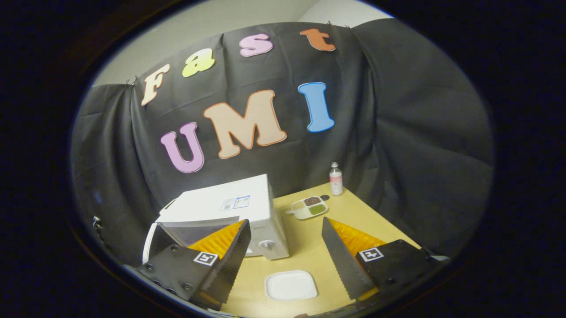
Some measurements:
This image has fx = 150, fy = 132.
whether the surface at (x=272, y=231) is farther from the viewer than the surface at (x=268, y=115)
No.

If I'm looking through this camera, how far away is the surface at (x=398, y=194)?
The image puts the surface at (x=398, y=194) at a depth of 71.5cm.

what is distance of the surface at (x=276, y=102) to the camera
The surface at (x=276, y=102) sits 68.1cm from the camera.

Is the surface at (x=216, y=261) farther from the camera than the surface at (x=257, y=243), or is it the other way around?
Comparing the surface at (x=216, y=261) with the surface at (x=257, y=243), the object at greater depth is the surface at (x=257, y=243).

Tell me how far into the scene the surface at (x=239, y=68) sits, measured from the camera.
The z-distance from the camera to the surface at (x=239, y=68) is 59.1cm.

